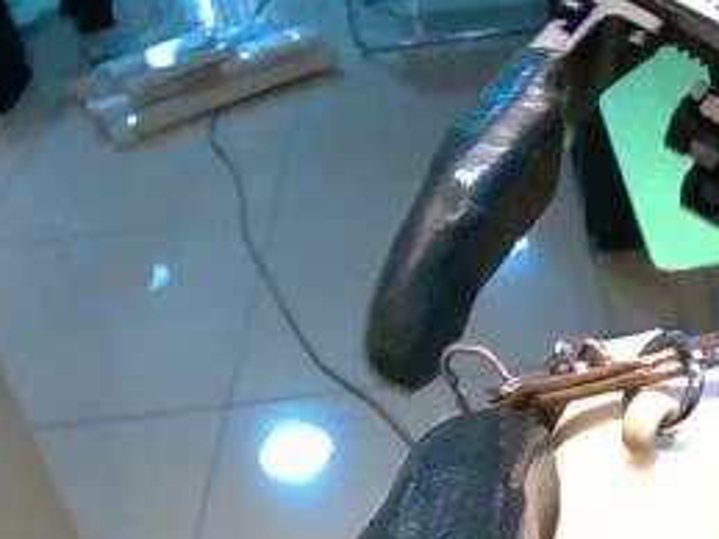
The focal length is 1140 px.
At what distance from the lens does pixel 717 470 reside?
90 mm

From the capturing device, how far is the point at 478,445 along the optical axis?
0.289 ft

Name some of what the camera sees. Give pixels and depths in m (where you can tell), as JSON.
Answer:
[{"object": "key ring", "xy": [623, 376]}, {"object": "white fob", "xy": [653, 534], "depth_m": 0.087}]

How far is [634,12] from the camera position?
0.177 meters

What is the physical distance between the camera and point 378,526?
0.078 m

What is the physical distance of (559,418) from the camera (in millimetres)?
101

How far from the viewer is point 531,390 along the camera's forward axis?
0.103 m

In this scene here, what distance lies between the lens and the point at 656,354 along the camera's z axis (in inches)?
4.05

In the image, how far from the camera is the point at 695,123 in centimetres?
19.5
